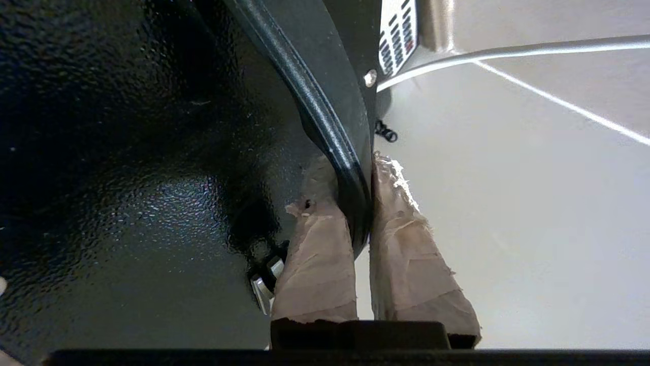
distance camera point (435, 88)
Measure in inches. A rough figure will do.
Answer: 18 inches.
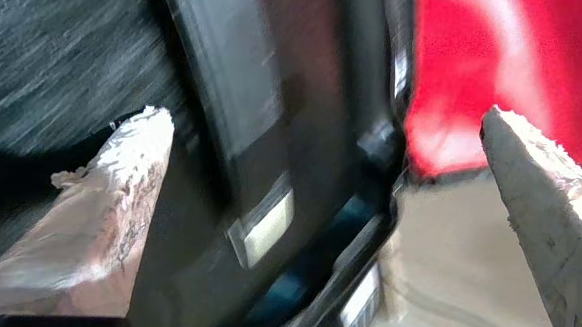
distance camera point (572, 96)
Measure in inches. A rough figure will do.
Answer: 9 inches.
